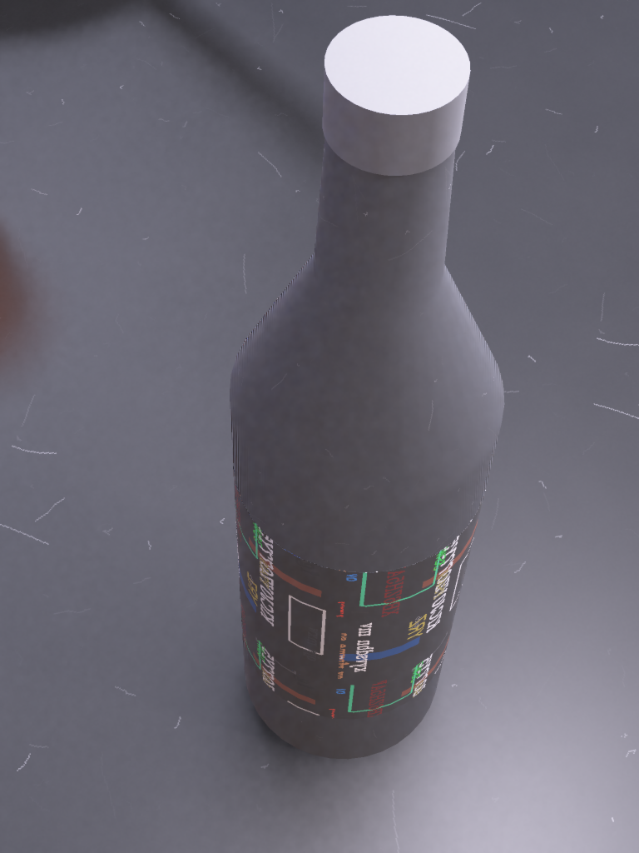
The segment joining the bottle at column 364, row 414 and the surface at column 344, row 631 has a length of 0.102 m.
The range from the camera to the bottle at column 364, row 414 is 0.334 m.
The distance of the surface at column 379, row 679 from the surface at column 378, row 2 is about 0.439 m.
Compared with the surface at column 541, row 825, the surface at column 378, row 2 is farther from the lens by 0.255 m.
